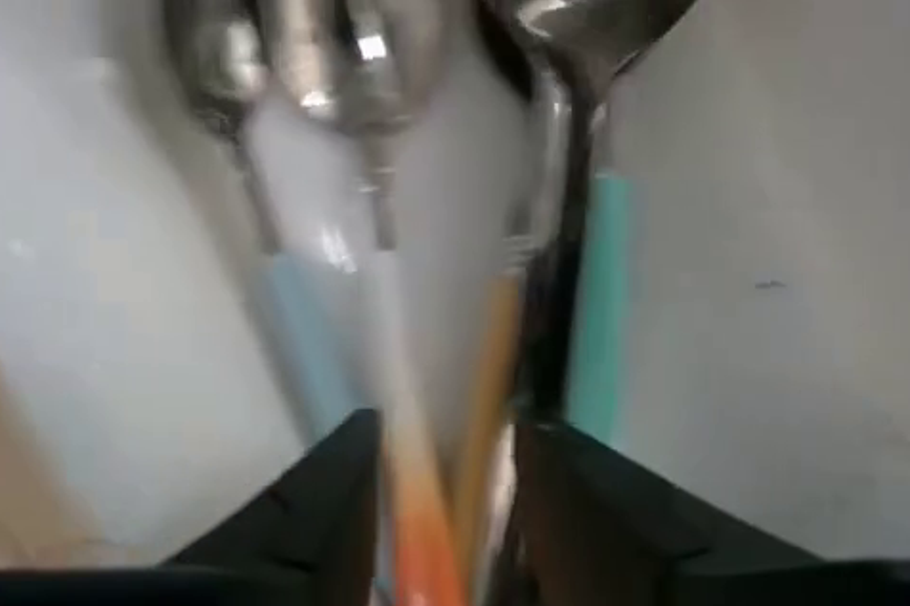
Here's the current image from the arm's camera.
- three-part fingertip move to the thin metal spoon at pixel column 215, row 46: 5.0 cm to the left, then 6.7 cm up, then 4.9 cm forward
